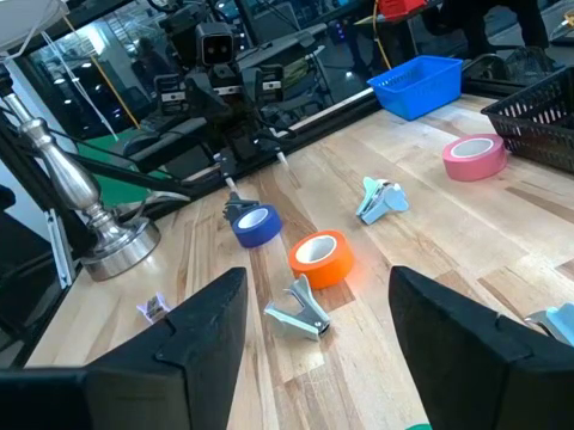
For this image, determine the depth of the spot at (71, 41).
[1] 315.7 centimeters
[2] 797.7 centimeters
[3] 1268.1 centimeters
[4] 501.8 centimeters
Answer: [1]
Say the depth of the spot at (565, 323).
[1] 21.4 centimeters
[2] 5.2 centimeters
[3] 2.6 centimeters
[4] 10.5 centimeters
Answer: [1]
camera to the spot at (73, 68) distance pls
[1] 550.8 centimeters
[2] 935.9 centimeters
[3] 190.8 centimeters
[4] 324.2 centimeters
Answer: [4]
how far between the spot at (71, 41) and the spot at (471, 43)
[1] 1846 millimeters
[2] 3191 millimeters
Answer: [2]
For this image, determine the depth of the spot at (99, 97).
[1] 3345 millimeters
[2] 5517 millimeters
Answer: [1]
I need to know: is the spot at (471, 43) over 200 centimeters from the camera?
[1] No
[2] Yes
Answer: [2]
